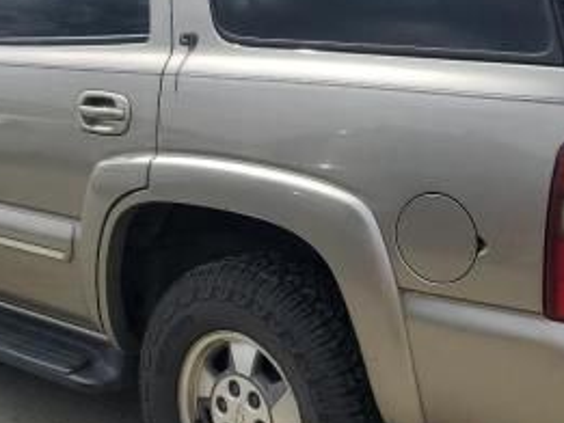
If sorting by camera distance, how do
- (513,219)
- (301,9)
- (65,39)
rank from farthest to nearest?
(65,39), (301,9), (513,219)

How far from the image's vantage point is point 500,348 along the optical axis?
2.41 m

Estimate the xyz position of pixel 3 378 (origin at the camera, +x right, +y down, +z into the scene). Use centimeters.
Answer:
(-109, 66, 439)

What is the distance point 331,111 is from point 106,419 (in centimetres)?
188

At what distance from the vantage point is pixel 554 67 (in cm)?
233

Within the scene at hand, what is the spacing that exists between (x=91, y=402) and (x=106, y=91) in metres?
1.49

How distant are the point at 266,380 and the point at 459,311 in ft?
2.29

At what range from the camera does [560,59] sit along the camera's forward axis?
2327 millimetres

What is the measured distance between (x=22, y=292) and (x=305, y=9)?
4.78 ft

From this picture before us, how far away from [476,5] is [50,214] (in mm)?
1540

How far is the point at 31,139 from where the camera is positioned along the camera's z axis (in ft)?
11.1

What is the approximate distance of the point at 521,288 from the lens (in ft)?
7.74

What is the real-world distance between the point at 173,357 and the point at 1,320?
0.95 metres

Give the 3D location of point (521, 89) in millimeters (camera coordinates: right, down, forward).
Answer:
(514, -261, 2343)

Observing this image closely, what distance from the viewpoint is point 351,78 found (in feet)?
8.57

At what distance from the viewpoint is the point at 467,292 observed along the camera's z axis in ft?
7.99

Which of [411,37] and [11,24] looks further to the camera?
[11,24]

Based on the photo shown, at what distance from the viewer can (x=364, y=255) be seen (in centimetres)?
255

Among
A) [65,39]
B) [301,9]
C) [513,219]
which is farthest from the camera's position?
[65,39]

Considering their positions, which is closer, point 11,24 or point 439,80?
point 439,80

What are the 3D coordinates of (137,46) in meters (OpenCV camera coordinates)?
(-0.41, -0.47, 3.16)

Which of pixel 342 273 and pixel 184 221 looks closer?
pixel 342 273

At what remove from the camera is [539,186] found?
2293 millimetres
